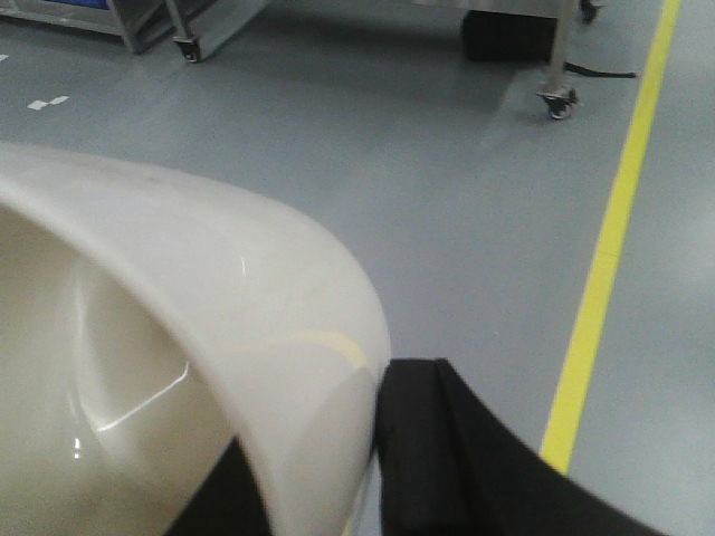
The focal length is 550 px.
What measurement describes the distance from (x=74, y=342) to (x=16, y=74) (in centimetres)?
250.6

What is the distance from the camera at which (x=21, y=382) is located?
171 mm

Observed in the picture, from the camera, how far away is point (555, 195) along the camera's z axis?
1488 millimetres

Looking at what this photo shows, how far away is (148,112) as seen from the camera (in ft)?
6.41

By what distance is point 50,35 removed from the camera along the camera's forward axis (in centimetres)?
242.1

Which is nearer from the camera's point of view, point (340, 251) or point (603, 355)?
point (340, 251)

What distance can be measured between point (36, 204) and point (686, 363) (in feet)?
4.26

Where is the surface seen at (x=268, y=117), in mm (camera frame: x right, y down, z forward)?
(-298, -437, 1863)

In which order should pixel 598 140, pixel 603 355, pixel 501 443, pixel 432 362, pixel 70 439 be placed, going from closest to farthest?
pixel 501 443 < pixel 432 362 < pixel 70 439 < pixel 603 355 < pixel 598 140

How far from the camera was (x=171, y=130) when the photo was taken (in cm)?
186.7

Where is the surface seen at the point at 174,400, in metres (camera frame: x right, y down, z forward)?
(-0.058, 0.049, 0.178)

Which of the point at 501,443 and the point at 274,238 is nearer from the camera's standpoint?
the point at 501,443

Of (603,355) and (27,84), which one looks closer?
(603,355)

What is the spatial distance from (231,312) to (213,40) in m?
2.39

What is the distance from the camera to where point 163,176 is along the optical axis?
0.13 metres

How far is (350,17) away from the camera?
2.27 meters

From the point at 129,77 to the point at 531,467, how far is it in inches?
91.78

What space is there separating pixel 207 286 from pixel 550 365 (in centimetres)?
117.4

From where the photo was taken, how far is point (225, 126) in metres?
1.85

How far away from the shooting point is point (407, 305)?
1297mm

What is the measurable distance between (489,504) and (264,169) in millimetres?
1665

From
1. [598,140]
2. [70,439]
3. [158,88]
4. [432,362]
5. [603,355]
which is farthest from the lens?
[158,88]

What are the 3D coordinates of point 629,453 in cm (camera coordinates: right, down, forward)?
(50.3, 38.3, 103.5)
